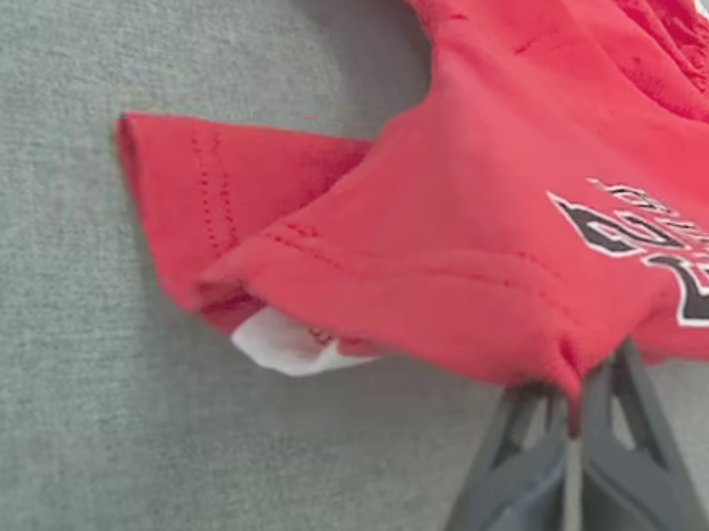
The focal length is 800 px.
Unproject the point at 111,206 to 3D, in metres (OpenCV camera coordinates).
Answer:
(-0.048, -0.012, 0.182)

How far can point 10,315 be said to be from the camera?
6.38 inches

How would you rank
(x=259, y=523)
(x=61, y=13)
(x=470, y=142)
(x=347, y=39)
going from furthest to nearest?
(x=347, y=39) → (x=61, y=13) → (x=259, y=523) → (x=470, y=142)

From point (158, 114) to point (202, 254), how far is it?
38 mm

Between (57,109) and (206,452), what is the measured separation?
3.05 inches

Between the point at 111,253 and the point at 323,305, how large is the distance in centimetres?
5.5

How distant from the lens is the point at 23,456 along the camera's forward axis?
15.3 cm

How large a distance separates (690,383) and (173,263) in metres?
0.18

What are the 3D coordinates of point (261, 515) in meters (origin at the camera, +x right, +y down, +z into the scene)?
(-0.018, 0.050, 0.169)

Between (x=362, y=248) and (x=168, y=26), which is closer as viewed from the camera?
(x=362, y=248)

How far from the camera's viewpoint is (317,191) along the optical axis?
197 millimetres

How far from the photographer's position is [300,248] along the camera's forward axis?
0.16 m

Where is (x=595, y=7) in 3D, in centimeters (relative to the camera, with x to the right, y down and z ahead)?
(8.4, -9.2, 27.3)

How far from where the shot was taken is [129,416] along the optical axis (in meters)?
0.17

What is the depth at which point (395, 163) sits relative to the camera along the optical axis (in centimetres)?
16.0

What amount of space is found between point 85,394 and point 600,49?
0.18 meters

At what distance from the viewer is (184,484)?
16.4 cm

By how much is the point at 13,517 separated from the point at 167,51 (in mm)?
111

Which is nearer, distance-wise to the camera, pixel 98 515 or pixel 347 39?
pixel 98 515

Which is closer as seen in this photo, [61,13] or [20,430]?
[20,430]

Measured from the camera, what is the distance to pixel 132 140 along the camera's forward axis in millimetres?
186

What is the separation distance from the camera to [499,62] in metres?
0.21

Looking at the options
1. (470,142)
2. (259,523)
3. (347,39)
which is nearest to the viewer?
(470,142)
